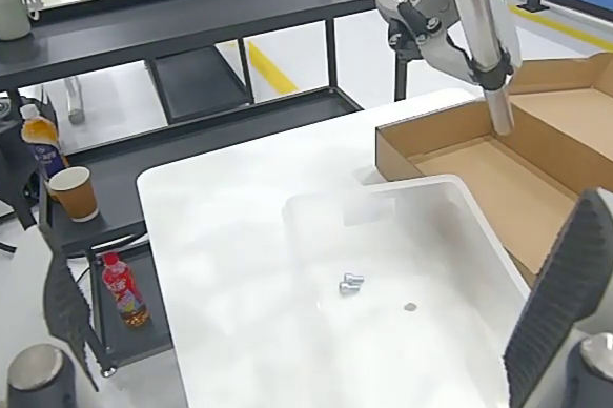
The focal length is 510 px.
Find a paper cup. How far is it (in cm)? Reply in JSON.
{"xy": [73, 186], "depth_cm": 107.4}
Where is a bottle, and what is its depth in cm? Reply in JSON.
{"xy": [119, 279], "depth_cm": 117.1}
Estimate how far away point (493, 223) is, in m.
0.591
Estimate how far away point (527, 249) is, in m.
0.556
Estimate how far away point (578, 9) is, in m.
2.713
